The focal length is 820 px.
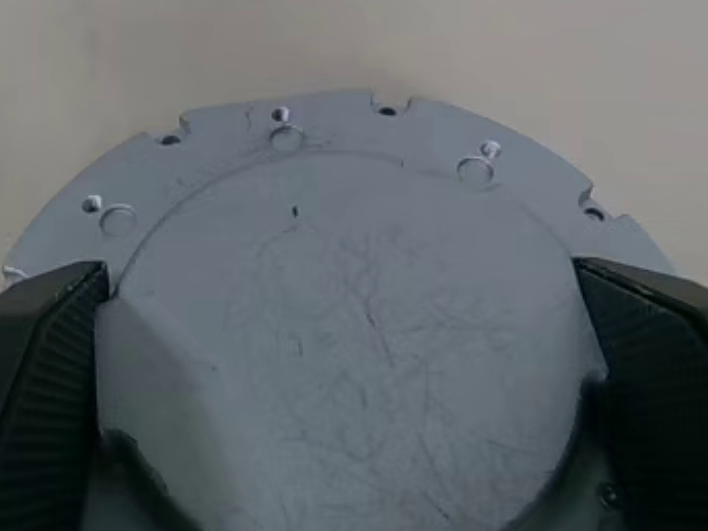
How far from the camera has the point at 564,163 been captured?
114 millimetres

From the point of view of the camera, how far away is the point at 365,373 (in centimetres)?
8.8

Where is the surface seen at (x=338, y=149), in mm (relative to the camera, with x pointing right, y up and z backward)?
(-2, 15, -107)

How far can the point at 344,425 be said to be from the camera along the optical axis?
0.085m

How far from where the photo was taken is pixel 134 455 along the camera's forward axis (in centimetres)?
8.2

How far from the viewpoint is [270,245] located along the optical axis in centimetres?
9.6

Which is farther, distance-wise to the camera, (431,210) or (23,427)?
(431,210)

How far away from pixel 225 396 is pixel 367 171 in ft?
0.113

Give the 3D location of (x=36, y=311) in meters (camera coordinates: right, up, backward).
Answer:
(-0.030, -0.005, -0.075)

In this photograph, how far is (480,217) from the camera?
10.1 centimetres

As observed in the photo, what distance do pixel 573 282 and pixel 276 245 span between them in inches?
1.35

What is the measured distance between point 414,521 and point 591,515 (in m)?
0.019

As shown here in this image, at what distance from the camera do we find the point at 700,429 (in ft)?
0.249

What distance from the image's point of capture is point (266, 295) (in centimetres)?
9.2

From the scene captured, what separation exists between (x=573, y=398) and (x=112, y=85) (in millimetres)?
109

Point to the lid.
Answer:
[344,387]
